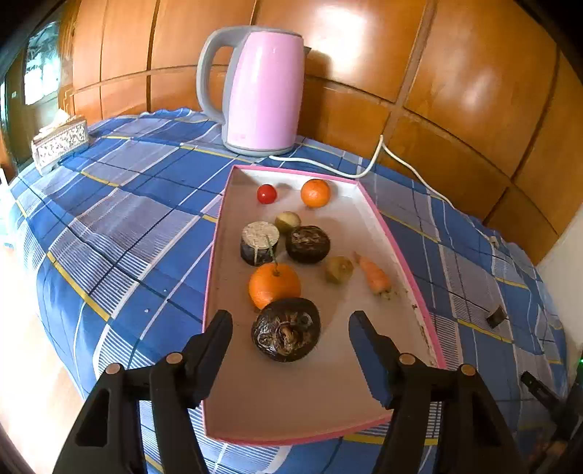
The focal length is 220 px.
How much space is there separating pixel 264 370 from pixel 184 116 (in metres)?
0.671

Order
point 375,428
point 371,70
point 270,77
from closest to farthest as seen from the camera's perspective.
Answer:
point 375,428
point 270,77
point 371,70

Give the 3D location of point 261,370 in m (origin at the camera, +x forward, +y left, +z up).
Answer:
(0.148, 0.020, -0.085)

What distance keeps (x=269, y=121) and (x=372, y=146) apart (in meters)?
0.276

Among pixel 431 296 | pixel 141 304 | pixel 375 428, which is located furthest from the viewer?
pixel 431 296

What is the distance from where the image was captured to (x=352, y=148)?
19.39 inches

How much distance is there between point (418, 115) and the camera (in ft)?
1.245

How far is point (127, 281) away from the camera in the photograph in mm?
168

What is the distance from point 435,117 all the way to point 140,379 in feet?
2.002

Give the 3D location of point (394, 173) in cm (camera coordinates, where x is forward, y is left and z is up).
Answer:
(45.7, -24.4, 18.7)

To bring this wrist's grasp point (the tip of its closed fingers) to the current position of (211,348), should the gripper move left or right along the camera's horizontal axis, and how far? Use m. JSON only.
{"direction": "left", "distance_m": 0.031}

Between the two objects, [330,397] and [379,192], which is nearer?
[330,397]

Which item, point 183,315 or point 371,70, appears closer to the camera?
point 183,315

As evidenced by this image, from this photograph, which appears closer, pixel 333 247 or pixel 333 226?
pixel 333 247

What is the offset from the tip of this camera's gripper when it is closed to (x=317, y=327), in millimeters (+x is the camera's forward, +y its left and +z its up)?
(20, -20, -17)

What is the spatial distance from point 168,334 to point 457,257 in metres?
0.430

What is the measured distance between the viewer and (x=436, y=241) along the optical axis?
1.081 feet

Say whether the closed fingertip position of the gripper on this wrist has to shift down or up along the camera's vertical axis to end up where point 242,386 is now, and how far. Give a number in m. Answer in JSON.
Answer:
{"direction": "down", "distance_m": 0.059}

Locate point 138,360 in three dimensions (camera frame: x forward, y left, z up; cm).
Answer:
(13.0, 11.6, -8.2)

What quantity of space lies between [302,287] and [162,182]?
25.7 centimetres

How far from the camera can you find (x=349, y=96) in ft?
1.342

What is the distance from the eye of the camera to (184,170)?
312 millimetres

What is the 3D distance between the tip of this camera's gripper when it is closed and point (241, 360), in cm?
5.9

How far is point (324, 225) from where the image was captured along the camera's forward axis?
0.272m

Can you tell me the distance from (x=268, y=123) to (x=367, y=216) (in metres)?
0.226

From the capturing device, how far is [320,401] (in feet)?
0.453

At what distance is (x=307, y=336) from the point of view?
0.471 ft
